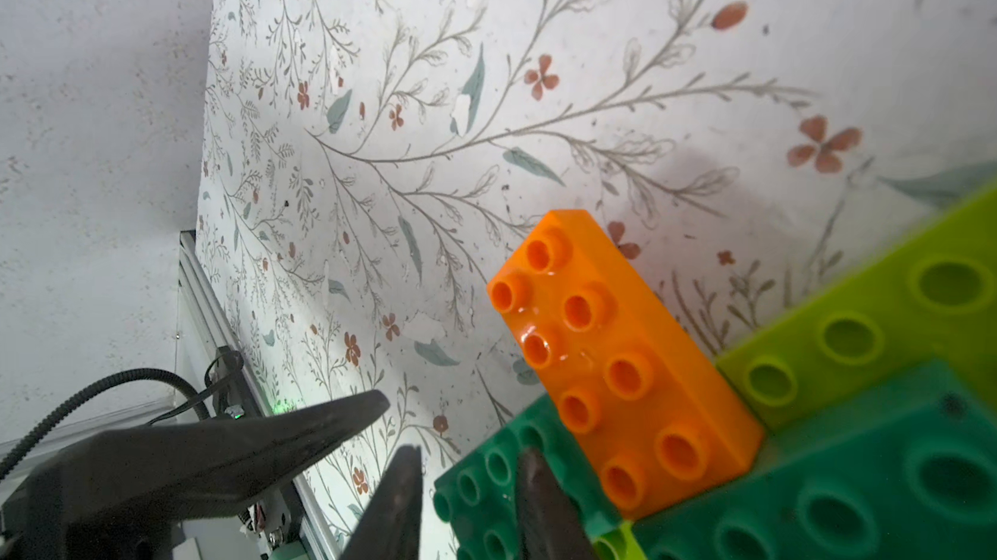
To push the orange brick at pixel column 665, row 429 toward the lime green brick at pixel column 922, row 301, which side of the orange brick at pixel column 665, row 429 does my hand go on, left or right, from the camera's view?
Left
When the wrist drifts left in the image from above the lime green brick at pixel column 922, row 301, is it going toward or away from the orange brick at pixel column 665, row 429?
Toward
